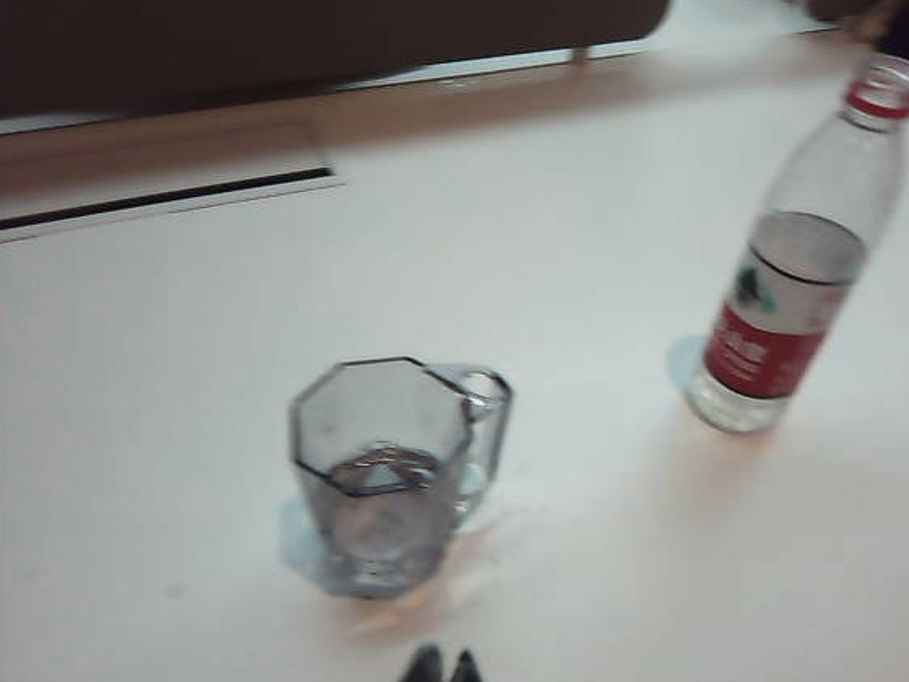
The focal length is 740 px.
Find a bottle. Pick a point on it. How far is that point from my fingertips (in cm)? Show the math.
Where the fingertips would meet: at (447, 679), depth ≈ 9.5 cm
Bottle: at (828, 202), depth ≈ 36.2 cm
Forward = object depth - fingertip depth = 36.2 - 9.5 = 26.7 cm
Right of the fingertips ≈ 16.0 cm
Down from the fingertips ≈ -12.6 cm
Straight-line distance = √(forward² + right² + down²) = √(26.7² + 16.0² + (-12.6)²) = 33.6 cm
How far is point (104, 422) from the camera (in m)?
0.435
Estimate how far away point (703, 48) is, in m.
0.880
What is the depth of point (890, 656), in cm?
38.2
